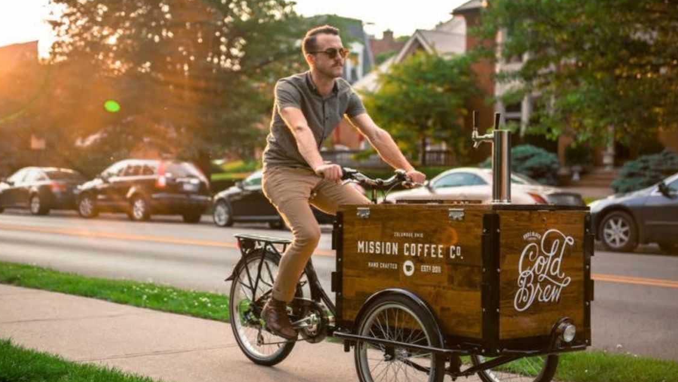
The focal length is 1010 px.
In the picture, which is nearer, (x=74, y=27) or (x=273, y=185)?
(x=273, y=185)

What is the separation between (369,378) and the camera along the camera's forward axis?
5575 mm

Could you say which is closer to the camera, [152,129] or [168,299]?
[168,299]

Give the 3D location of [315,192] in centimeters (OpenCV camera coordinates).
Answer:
(-15, 1, 633)

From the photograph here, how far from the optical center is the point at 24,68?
4084 centimetres

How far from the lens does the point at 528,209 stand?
511 cm

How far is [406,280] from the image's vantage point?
531 cm

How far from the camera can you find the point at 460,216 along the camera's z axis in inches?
198

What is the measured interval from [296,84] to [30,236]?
16.1 metres

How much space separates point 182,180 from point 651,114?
1274 centimetres

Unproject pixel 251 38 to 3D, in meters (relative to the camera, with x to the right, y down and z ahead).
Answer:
(-3.37, -5.85, 38.78)

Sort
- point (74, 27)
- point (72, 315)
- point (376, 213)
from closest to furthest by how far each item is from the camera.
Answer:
1. point (376, 213)
2. point (72, 315)
3. point (74, 27)

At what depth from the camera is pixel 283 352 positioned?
21.9 ft

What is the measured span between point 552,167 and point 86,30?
18252mm

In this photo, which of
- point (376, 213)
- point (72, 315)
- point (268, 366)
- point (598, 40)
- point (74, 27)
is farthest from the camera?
point (74, 27)

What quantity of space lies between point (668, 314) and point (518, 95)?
13.7 m

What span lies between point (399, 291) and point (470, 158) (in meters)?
38.2

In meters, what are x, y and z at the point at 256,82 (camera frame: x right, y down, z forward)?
(-3.35, -4.42, 41.06)

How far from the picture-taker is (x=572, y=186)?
113 ft

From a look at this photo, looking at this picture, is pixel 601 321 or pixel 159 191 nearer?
pixel 601 321

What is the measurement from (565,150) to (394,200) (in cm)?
3070

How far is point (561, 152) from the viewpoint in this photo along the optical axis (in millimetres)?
36972

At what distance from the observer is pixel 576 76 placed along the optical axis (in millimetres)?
21156
